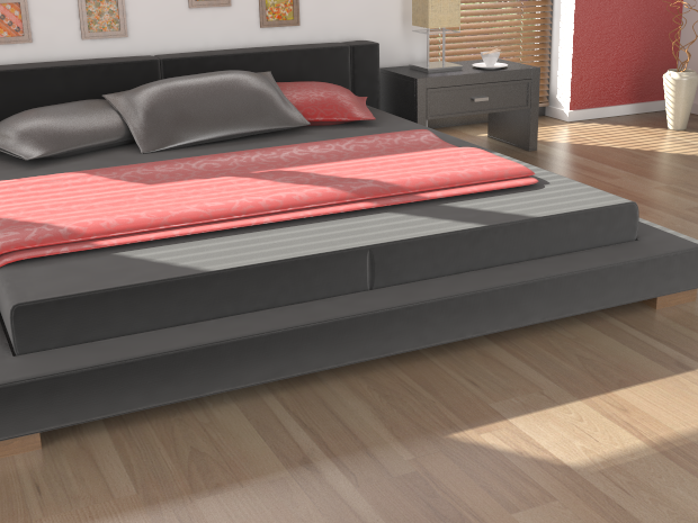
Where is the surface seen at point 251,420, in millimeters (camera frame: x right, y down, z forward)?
(-235, 384, 2426)

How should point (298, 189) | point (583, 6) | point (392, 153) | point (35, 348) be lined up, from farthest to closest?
point (583, 6), point (392, 153), point (298, 189), point (35, 348)

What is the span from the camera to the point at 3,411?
223 centimetres

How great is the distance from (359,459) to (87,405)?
25.1 inches

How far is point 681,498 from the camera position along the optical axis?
2.05 meters

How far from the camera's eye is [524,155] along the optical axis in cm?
499

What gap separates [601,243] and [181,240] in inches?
49.6

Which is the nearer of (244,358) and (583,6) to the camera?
(244,358)

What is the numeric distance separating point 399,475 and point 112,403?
2.27 ft

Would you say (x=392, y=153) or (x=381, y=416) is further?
(x=392, y=153)

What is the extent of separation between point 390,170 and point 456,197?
0.27 m

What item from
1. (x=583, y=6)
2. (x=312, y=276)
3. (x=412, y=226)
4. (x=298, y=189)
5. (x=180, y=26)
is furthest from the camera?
(x=583, y=6)

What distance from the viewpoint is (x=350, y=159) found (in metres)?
3.53

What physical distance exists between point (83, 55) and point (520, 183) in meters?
2.24

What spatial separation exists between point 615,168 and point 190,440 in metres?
3.01

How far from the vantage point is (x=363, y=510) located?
6.71ft

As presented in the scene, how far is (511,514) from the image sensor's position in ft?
6.61

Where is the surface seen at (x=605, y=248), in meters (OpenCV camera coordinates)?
(0.78, -0.04, 3.01)

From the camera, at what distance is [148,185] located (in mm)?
3245

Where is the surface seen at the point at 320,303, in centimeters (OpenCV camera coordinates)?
(-8, 11, 263)

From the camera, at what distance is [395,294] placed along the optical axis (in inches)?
106

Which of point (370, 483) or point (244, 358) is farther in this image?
point (244, 358)

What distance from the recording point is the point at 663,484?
210 centimetres
